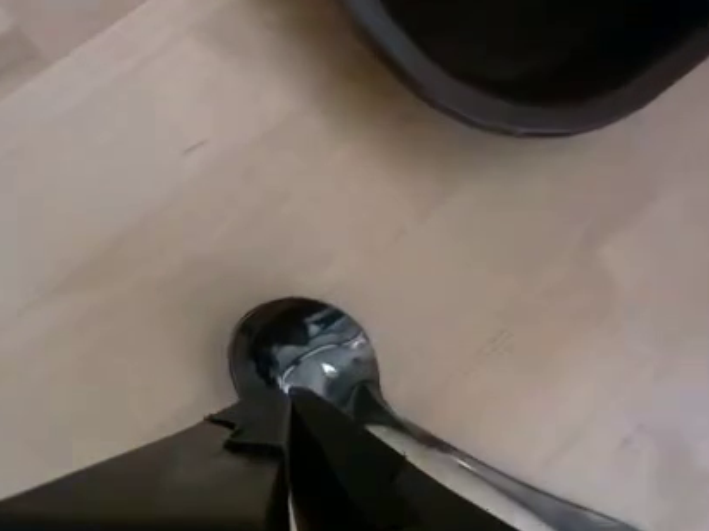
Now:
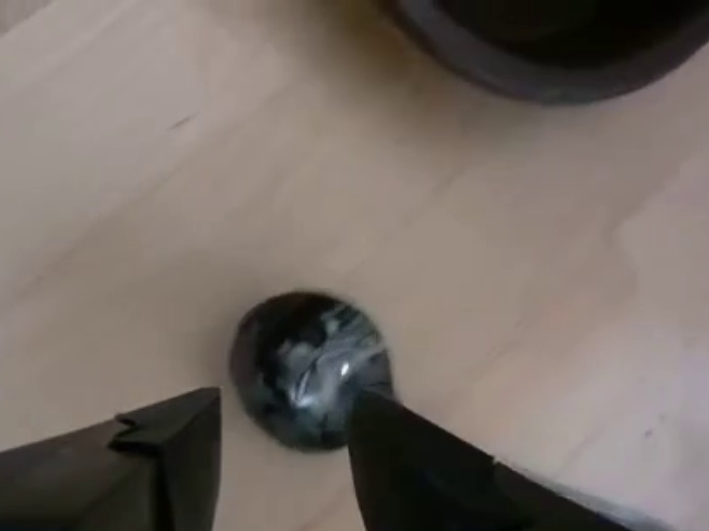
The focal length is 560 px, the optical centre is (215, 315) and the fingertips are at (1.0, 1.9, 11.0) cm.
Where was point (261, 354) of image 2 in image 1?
[253, 351]
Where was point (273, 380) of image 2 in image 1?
[266, 371]
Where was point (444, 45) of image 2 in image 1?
[426, 85]
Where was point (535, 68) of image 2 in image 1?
[512, 105]
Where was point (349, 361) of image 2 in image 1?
[332, 358]
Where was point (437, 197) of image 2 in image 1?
[424, 217]
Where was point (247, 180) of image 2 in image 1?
[248, 199]
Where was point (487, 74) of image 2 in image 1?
[465, 111]
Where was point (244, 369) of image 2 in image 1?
[239, 362]
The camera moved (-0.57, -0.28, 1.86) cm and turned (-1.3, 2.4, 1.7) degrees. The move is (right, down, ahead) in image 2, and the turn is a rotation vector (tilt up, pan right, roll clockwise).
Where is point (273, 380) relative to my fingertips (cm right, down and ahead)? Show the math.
Match in image 1: (266, 371)
Lens distortion: small
Corrected for the turn = (266, 371) rotated by (1.3, -2.4, -1.7) degrees = (244, 357)
Disparity in x = 244 − 273 = -29 px
Pixels from centre = 244 − 215 = 29 px
Depth = (focal length × move right − pixels from centre × move ahead) / disparity = (560 × (-0.57) − 29 × 1.86) / (-29) = (-319.2 − 53.94) / (-29) = -373.14 / (-29) = 12.9 cm
Right of the camera = (x − centre x) × depth / focal length = (273 − 215) × 12.9 / 560 = 1.3 cm
Down from the camera = (y − centre y) × depth / focal length = (380 − 315) × 12.9 / 560 = 1.5 cm
Offset = (right, down, depth) − fingertips = (1.3, 1.5, 12.9) − (1.0, 1.9, 11.0) = (0.3, -0.4, 1.9) cm
Would closing now pinch that exact spot? no
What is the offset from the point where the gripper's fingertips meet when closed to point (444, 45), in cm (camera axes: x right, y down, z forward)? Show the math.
Match in image 1: (426, 85)
Lens distortion: small
Corrected for the turn = (426, 85) rotated by (1.3, -2.4, -1.7) degrees = (394, 68)
Disparity in x = 394 − 444 = -50 px
Pixels from centre = 394 − 215 = 179 px
Depth = (focal length × move right − pixels from centre × move ahead) / disparity = (560 × (-0.57) − 179 × 1.86) / (-50) = (-319.2 − 332.94) / (-50) = -652.14 / (-50) = 13.0 cm
Right of the camera = (x − centre x) × depth / focal length = (444 − 215) × 13.0 / 560 = 5.3 cm
Down from the camera = (y − centre y) × depth / focal length = (45 − 315) × 13.0 / 560 = -6.3 cm
Offset = (right, down, depth) − fingertips = (5.3, -6.3, 13.0) − (1.0, 1.9, 11.0) = (4.3, -8.2, 2.0) cm
Would closing now pinch that exact spot? no
